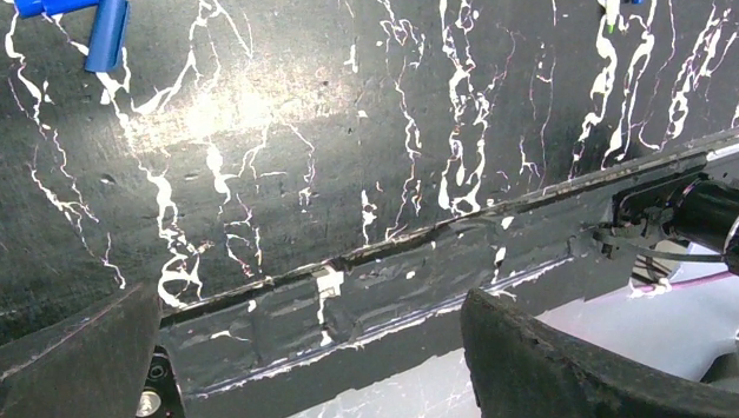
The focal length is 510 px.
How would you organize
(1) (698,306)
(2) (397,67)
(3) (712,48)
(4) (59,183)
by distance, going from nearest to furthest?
(4) (59,183) < (2) (397,67) < (3) (712,48) < (1) (698,306)

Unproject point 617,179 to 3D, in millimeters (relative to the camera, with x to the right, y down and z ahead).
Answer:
(220, -26, 482)

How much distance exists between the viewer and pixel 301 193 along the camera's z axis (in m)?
0.324

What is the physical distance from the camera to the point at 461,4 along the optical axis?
1.084 feet

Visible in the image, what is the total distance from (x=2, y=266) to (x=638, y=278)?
575 millimetres

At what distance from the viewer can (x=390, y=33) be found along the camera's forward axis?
1.028 ft

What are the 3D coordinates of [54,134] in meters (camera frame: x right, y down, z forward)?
(-0.157, -0.037, 0.240)

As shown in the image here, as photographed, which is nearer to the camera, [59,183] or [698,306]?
[59,183]

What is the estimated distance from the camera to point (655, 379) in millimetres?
81

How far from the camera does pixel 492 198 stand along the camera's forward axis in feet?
1.354

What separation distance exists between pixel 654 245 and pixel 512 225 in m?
0.203

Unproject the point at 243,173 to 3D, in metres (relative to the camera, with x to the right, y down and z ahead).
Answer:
(-0.075, -0.021, 0.299)

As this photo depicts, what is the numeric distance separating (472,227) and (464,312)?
28.0 cm

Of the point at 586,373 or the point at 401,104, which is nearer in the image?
the point at 586,373

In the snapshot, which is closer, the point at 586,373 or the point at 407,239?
the point at 586,373

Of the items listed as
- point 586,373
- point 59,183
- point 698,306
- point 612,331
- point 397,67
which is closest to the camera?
point 586,373

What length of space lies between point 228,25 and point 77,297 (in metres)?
0.175

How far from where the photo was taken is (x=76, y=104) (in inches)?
9.43

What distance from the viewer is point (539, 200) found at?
443 mm

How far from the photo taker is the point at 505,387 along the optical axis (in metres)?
0.113

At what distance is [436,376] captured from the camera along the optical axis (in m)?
0.467

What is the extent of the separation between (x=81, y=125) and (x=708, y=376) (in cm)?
84.3

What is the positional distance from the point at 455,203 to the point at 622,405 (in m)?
0.326
